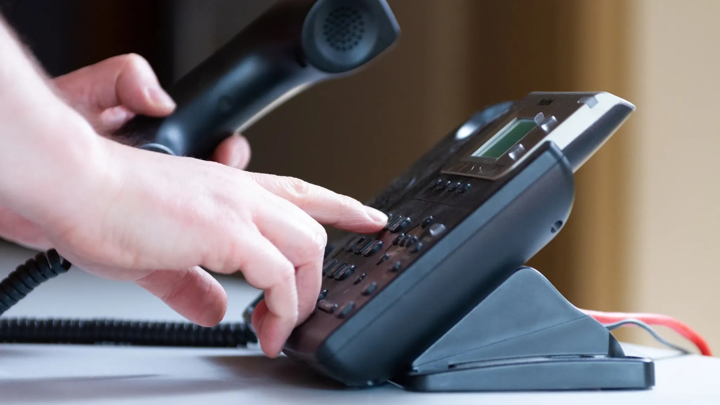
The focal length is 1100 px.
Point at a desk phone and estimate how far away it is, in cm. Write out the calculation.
Position in the image: (471, 265)
Endpoints: (370, 383), (612, 95)
Size in the image = sqrt((612 - 370)^2 + (383 - 95)^2) = 376 px
Actual size: about 19.9 cm
Depth = focal length * actual size / size in the image = 1100 * 19.9 / 376 = 58.2 cm
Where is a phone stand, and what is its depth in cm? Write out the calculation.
Position in the image: (527, 346)
Endpoints: (393, 381), (650, 359)
Size in the image = sqrt((650 - 393)^2 + (381 - 359)^2) = 258 px
Actual size: about 13.7 cm
Depth = focal length * actual size / size in the image = 1100 * 13.7 / 258 = 58.4 cm
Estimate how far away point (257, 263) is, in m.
0.550
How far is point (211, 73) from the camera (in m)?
0.784
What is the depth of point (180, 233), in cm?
53.1
